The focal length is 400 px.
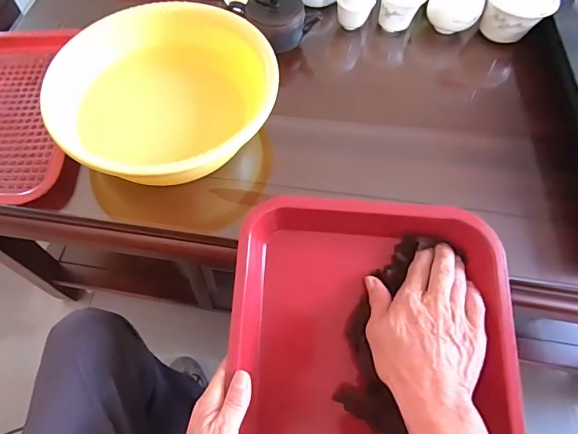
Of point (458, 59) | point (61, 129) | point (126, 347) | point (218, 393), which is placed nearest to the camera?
point (218, 393)

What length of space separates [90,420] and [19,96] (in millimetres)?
462

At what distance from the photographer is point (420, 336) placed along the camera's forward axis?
39.9cm

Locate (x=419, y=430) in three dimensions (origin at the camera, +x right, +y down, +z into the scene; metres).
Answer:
(0.101, 0.172, 0.364)

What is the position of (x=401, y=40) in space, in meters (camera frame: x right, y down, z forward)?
(0.183, -0.298, 0.684)

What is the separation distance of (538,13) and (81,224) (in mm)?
707

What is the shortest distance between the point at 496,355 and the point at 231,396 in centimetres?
25.4

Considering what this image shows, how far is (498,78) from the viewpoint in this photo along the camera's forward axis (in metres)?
0.716

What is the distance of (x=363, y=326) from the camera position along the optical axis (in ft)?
1.433

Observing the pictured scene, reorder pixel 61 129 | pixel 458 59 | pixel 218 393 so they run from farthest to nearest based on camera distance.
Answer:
pixel 458 59 > pixel 61 129 > pixel 218 393

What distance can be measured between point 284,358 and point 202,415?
13.0 cm

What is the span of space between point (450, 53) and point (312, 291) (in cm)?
48.0

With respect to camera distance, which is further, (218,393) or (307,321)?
(307,321)

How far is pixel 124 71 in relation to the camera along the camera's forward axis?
504 mm

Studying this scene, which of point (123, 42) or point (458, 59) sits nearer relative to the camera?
point (123, 42)

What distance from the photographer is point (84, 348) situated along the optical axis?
0.463 metres

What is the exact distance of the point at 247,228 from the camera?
0.436 meters

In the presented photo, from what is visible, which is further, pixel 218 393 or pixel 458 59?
pixel 458 59

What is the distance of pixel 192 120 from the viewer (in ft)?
1.773

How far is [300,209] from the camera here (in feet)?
1.501

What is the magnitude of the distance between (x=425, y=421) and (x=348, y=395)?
0.089 meters

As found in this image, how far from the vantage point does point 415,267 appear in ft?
1.483

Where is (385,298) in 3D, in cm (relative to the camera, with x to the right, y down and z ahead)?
(9.4, 8.2, 44.1)
